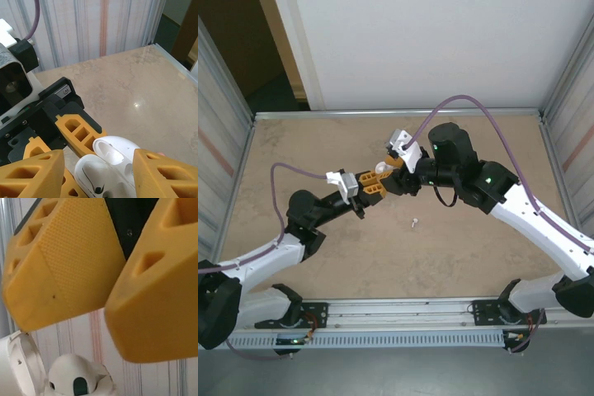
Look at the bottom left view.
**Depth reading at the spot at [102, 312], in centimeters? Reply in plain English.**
The depth is 78.9 cm.

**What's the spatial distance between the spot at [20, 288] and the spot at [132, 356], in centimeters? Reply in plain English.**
I'd say 4.7 cm.

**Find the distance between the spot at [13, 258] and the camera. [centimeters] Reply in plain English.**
It's 10.0 cm away.

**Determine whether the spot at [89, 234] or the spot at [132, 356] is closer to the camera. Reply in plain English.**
The spot at [132, 356] is closer.

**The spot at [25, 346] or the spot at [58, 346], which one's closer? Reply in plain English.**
The spot at [25, 346] is closest.

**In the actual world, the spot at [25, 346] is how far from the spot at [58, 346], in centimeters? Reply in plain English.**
That's roughly 78.2 cm.

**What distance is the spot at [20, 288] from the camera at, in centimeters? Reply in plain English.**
Around 9.2 cm.

